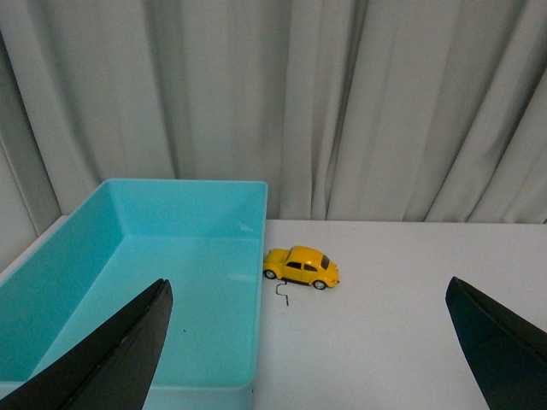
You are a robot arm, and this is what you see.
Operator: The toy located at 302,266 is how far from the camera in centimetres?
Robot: approx. 45.8 centimeters
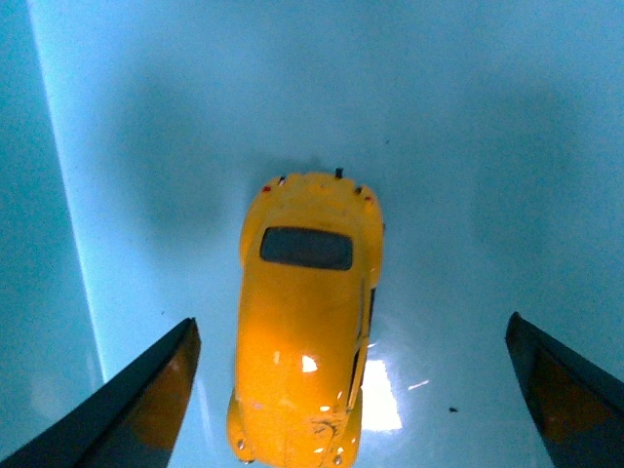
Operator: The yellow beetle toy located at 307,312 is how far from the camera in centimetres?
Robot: approx. 9.7 centimeters
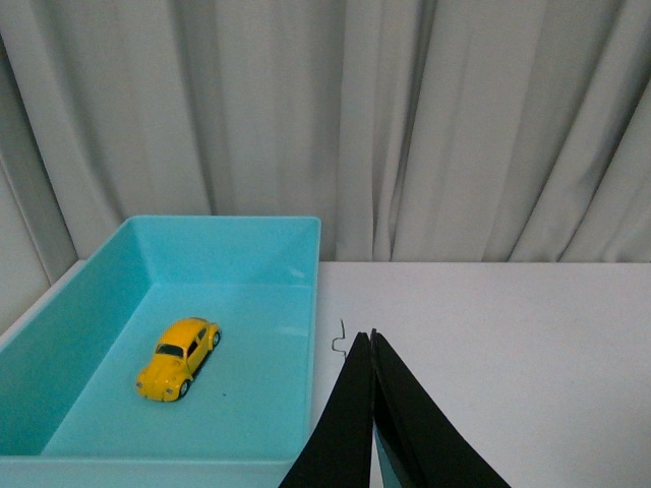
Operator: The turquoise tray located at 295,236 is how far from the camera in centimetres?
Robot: approx. 51.8 centimeters
